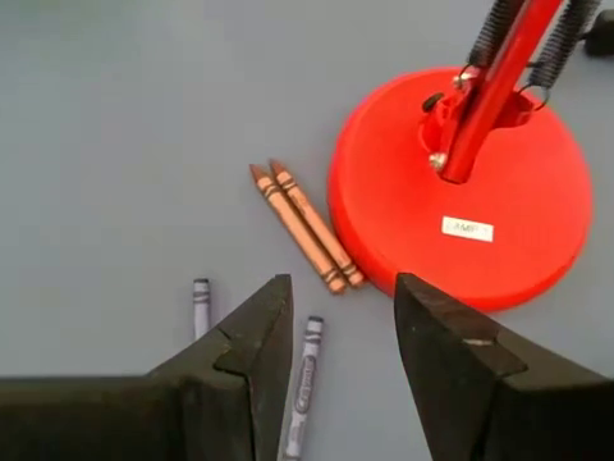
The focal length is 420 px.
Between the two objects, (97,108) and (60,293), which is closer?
(60,293)

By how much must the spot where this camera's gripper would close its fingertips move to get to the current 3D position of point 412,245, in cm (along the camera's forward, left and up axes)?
(10.8, -4.5, 1.1)

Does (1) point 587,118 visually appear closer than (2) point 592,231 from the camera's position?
No

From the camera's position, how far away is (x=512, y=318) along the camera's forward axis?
23.3 cm

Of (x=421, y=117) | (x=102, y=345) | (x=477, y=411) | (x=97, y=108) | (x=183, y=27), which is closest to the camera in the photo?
(x=477, y=411)

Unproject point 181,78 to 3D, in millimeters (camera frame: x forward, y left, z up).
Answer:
(270, 82, 98)

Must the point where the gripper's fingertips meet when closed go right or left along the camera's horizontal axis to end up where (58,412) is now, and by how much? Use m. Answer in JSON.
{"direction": "left", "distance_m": 0.032}

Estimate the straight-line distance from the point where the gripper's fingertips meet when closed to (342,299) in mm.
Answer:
125

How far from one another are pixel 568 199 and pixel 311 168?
0.475 feet

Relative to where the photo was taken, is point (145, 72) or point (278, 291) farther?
point (145, 72)

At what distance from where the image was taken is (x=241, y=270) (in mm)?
235

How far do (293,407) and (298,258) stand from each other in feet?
0.261

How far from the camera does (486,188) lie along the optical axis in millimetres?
227

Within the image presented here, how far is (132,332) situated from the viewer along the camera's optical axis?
0.222m

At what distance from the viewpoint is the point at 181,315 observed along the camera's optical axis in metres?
0.226

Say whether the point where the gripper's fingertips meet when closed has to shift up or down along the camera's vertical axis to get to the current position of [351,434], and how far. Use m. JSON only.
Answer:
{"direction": "down", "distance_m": 0.086}

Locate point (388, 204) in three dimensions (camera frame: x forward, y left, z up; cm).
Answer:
(22.4, -4.3, 1.4)

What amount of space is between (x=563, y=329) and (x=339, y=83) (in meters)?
0.200

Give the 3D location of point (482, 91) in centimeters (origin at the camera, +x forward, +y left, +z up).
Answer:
(16.2, -6.8, 5.4)

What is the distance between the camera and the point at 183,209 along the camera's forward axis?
0.800 ft

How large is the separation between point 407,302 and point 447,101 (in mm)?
157

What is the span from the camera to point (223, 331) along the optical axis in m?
0.073

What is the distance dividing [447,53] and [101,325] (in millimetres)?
276

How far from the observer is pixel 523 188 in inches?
8.96

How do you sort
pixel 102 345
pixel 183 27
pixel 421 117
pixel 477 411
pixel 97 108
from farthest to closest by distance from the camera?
1. pixel 183 27
2. pixel 97 108
3. pixel 421 117
4. pixel 102 345
5. pixel 477 411

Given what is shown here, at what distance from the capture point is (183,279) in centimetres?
23.2

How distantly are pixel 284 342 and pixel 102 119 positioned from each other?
0.765ft
